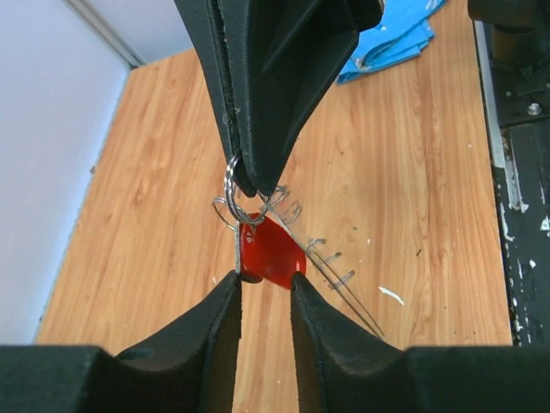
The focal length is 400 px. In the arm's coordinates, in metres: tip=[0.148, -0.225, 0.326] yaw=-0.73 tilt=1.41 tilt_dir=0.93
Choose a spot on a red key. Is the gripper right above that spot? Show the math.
Red key: pixel (273, 254)
Spot straight below the gripper: (417, 388)
Offset right in the image ≈ 0.010 m, after correcting for the viewing angle (in raw pixels, the point is left of the landing spot)
Offset up in the image ≈ 0.002 m
Image right, in the arm's axes = (cos(yaw), sin(yaw)) = (cos(-0.73), sin(-0.73)) = (0.745, -0.667)
Image up, in the arm's axes = (-sin(yaw), cos(yaw)) = (0.667, 0.745)
Move = offset right · image right + offset up · image up = 0.010 · (0.745, -0.667) + 0.002 · (0.667, 0.745) = (0.009, -0.005) m
New position = tip + move = (0.148, -0.225) + (0.009, -0.005) = (0.157, -0.230) m
Distance to move = √(0.009² + (-0.005)²) = 0.010 m
Lined up (within 0.02 m)? 0.010 < 0.02, so yes
